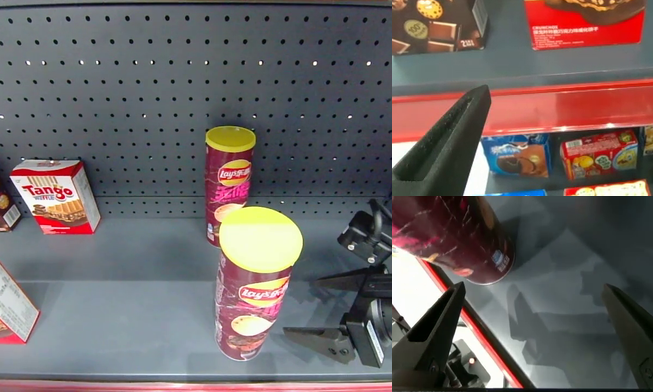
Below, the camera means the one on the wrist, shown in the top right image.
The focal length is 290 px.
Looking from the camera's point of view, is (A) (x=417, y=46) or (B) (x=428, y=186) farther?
(A) (x=417, y=46)

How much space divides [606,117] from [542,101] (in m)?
0.05

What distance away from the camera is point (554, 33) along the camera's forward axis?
0.25 metres

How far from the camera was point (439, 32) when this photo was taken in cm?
25.7

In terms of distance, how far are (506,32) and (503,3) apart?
0.05 meters

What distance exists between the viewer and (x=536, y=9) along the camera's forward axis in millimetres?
241

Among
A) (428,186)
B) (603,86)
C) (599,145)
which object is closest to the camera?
(428,186)

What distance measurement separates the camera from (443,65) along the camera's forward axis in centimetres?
26.0

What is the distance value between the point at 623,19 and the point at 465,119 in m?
0.18

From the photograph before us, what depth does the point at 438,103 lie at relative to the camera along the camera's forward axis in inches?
9.57

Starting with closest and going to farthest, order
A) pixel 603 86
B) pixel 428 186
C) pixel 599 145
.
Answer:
pixel 428 186 → pixel 603 86 → pixel 599 145

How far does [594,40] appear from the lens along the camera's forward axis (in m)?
0.25

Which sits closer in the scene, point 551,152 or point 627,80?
point 627,80

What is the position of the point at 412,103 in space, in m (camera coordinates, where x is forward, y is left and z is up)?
(0.247, 0.085, -0.005)

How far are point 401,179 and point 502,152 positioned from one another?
49.2 cm

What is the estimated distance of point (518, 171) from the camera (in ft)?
1.96

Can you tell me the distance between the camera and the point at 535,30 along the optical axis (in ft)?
0.83

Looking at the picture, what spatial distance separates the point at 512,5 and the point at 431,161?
251 millimetres

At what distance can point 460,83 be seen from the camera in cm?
24.3

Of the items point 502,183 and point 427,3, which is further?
point 502,183

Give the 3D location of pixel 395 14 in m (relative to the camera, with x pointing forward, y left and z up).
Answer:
(0.248, 0.097, 0.065)

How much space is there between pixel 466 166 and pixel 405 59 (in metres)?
0.19

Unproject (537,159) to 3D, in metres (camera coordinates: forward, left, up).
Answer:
(0.564, -0.031, -0.121)
